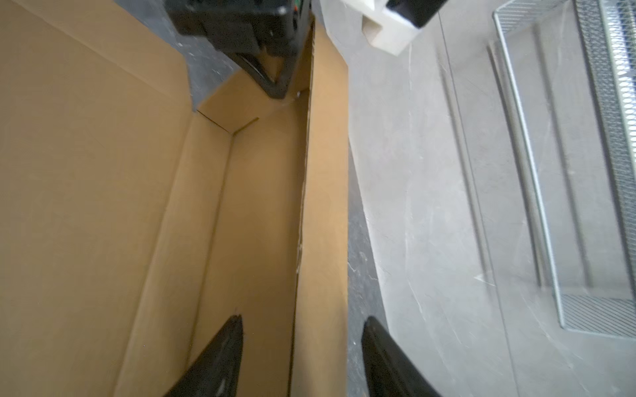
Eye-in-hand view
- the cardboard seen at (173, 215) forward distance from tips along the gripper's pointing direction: 11.7 cm.
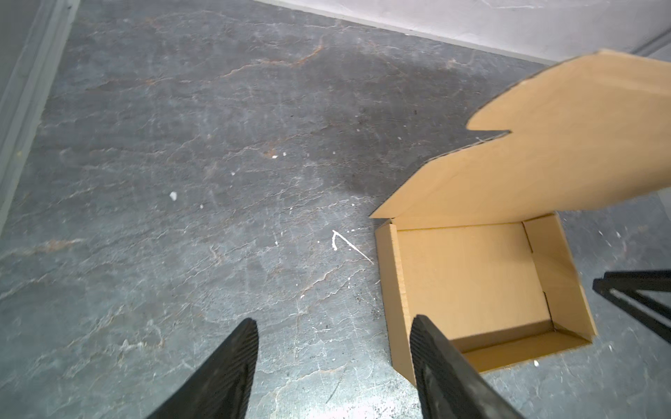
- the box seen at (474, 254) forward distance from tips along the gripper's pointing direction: 22.5 cm.
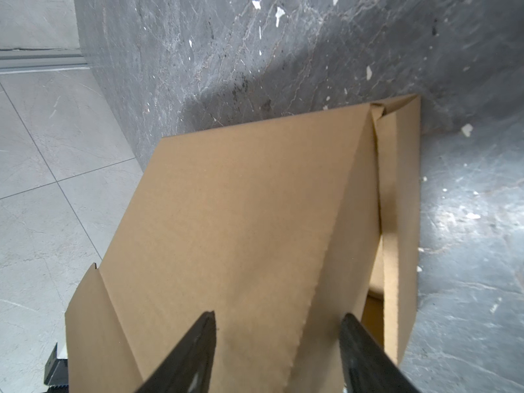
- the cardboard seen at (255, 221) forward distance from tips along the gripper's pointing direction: 3.5 cm.
